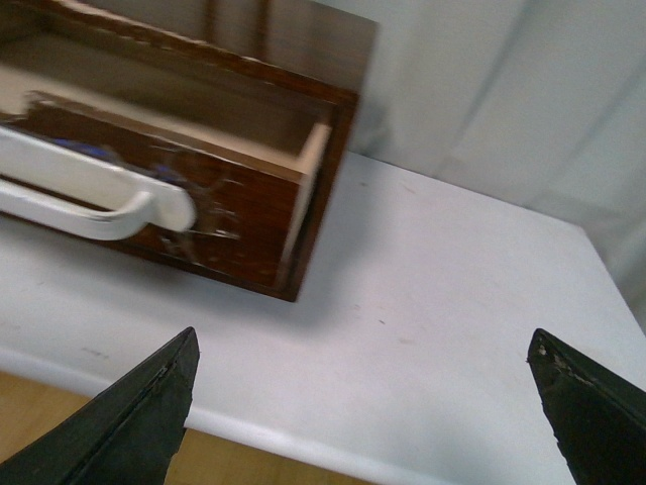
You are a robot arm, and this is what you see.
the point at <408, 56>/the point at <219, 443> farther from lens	point at <408, 56>
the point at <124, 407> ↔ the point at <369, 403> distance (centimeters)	29
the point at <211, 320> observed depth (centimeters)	35
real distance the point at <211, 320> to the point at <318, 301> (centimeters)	10
